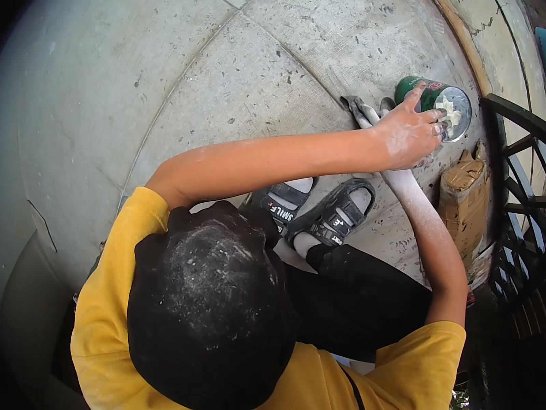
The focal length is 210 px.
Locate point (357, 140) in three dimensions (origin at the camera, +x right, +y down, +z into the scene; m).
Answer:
(0.089, -0.069, 0.203)

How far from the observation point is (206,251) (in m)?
0.106

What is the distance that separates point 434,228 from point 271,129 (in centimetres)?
36.0

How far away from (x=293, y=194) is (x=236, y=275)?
1.140ft

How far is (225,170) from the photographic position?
7.98 inches

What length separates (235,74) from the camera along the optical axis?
1.115 ft

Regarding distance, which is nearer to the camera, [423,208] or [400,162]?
[400,162]

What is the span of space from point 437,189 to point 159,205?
63.3 centimetres

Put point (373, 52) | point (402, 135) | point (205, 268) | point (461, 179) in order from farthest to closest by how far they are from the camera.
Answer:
point (461, 179), point (373, 52), point (402, 135), point (205, 268)

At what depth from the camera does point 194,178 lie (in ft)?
0.656

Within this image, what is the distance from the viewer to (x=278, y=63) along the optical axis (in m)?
0.325

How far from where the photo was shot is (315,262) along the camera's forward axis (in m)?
0.465

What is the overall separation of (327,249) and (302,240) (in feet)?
0.262

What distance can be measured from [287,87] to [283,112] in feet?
0.171

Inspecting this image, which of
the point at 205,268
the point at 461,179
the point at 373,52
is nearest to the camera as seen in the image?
the point at 205,268

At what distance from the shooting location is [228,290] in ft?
0.304

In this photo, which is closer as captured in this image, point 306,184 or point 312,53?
point 312,53

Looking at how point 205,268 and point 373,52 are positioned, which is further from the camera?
point 373,52

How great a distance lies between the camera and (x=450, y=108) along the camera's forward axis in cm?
21.6

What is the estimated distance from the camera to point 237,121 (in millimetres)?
402

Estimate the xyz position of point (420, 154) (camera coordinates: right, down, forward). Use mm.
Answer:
(187, -64, 213)

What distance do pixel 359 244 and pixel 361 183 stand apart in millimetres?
252

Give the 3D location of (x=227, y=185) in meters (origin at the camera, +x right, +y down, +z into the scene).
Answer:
(-0.046, -0.019, 0.210)
